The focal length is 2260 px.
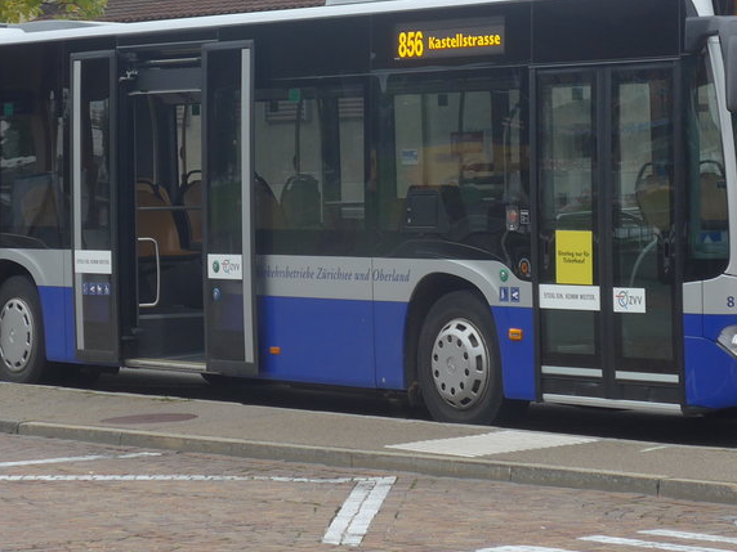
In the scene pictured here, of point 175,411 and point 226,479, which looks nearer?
point 226,479

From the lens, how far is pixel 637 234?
45.1ft

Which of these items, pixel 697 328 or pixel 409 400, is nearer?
pixel 697 328

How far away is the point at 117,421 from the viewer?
15788mm

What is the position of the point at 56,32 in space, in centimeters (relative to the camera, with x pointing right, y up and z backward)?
(-257, 200, -1852)

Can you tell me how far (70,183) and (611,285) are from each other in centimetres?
586

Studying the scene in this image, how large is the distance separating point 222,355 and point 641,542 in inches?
264

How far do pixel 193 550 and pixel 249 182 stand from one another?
6.34 meters

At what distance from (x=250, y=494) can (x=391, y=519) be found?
4.20 ft

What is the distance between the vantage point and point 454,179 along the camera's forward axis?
1497 centimetres

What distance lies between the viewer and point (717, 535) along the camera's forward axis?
10.7 meters

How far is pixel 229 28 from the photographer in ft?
54.8

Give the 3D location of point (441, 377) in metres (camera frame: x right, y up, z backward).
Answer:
(0.49, -0.68, -15.20)

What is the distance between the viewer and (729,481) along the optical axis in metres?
11.9

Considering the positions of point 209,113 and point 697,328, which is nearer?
point 697,328

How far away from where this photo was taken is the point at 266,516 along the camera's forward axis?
11.6 metres

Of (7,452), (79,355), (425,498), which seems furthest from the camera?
(79,355)

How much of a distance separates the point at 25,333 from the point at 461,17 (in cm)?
583

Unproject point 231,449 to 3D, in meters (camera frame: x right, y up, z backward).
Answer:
(-0.87, -1.10, -14.37)

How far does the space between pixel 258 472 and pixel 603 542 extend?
3.37m

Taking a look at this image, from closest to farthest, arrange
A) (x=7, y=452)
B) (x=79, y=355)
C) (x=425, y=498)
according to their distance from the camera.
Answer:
(x=425, y=498)
(x=7, y=452)
(x=79, y=355)

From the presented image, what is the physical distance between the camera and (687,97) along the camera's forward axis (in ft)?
44.0

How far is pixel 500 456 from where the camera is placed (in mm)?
13126
